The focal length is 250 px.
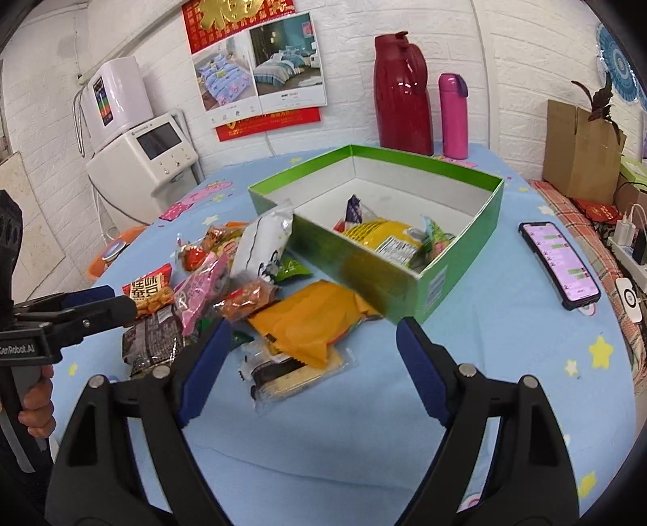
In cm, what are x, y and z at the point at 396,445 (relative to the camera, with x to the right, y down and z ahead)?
(5.5, 12.5, 12.1)

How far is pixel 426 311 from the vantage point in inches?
7.10

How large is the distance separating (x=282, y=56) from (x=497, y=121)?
599 mm

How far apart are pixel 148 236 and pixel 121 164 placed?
0.369 metres

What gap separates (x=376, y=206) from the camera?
0.355 meters

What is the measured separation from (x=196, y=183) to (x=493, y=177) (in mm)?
927

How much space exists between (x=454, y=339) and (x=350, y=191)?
302 mm

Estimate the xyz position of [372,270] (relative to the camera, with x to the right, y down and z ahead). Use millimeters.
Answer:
(45, 11, 184)

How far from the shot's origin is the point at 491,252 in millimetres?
230

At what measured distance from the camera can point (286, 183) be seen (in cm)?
37.2

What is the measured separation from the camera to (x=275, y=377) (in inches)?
6.68

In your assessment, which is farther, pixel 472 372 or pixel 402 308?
pixel 402 308

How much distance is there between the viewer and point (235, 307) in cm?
19.3

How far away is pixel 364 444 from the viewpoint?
127mm

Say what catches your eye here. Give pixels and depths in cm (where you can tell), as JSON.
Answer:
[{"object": "table", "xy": [485, 364], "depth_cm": 14.5}, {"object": "orange packet", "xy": [312, 320], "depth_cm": 17.6}, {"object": "phone", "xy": [559, 263]}, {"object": "open box", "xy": [429, 279], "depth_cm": 15.5}]

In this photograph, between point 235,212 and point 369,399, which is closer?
point 369,399

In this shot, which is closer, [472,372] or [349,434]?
[472,372]

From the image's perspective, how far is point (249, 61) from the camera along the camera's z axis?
52.4 cm
